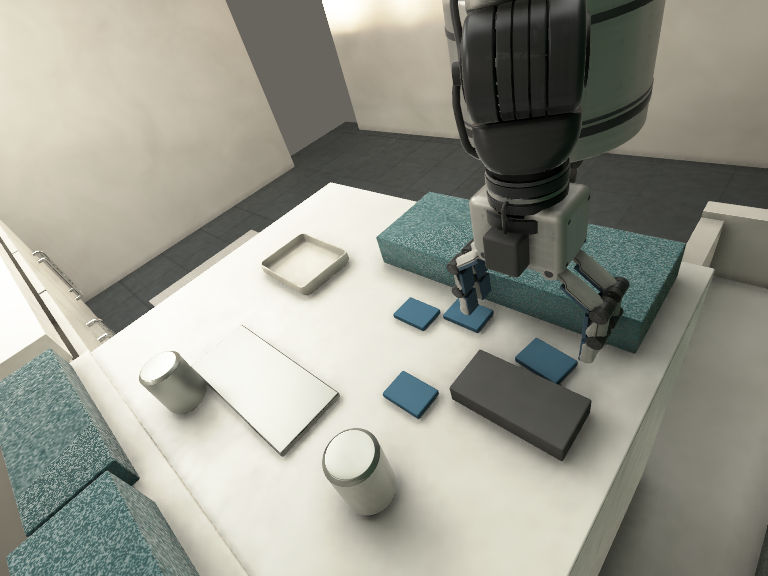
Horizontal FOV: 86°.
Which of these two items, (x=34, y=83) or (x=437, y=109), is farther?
(x=437, y=109)

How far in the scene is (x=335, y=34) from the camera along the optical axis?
3069 millimetres

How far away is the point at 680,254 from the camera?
448 millimetres

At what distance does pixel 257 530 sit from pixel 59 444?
0.263 m

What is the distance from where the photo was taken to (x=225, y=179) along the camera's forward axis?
2925 millimetres

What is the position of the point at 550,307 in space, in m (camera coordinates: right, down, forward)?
(0.188, 0.022, 0.466)

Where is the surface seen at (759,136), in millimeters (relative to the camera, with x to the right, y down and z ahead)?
(1661, -670, 1831)

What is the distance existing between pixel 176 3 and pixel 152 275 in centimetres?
159.7

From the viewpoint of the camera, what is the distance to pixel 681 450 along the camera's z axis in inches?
33.51

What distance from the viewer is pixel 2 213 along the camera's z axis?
2.129 metres

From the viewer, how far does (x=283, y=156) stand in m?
3.202

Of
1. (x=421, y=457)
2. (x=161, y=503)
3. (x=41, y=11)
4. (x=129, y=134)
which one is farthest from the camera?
(x=129, y=134)

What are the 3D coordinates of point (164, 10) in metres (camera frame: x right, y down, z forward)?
(-1.255, -1.586, 2.367)

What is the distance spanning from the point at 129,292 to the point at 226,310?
2225 millimetres

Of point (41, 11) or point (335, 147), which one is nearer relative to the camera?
point (41, 11)

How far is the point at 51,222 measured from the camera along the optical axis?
7.501ft

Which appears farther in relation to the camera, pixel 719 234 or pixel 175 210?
pixel 175 210

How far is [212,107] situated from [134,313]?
55.65 inches

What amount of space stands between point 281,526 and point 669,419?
885 mm

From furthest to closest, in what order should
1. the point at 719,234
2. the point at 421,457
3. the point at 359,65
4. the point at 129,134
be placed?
the point at 359,65
the point at 129,134
the point at 719,234
the point at 421,457

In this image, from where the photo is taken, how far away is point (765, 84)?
67.47 inches

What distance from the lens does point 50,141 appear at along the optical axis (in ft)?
7.152

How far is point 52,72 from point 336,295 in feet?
8.059
